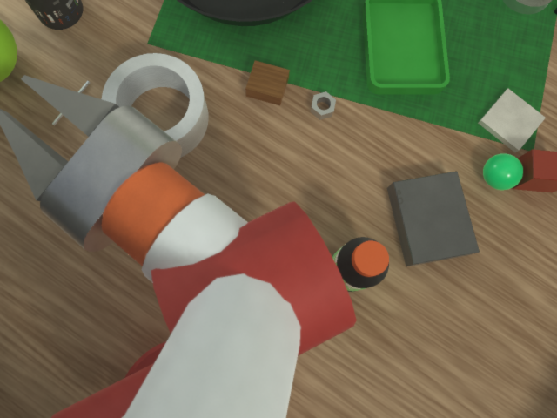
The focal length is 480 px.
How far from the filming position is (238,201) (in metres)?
0.523

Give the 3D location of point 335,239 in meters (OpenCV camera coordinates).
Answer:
(0.062, 0.033, 0.518)

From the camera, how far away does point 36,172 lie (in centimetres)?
35.3

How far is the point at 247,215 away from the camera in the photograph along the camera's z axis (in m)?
0.520

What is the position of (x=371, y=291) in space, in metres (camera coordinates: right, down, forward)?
(0.099, 0.087, 0.507)

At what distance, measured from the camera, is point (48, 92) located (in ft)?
1.200

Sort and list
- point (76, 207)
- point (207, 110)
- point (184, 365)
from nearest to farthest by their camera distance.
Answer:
point (184, 365) → point (76, 207) → point (207, 110)

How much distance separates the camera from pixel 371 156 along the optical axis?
1.774 ft

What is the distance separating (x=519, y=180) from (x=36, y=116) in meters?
0.535

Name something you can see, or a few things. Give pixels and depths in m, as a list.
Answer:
- box (432,219): 0.499 m
- nut (325,99): 0.546 m
- block (267,83): 0.534 m
- ball (502,171): 0.503 m

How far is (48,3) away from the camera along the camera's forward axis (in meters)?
0.511

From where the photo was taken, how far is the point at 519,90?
565mm

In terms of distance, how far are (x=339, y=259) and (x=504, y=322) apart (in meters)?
0.208

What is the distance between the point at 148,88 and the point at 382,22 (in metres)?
0.289

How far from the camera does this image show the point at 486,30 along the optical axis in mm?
581

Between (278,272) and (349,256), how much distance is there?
0.490 feet

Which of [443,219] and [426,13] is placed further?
[426,13]

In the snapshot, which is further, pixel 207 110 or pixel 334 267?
pixel 207 110
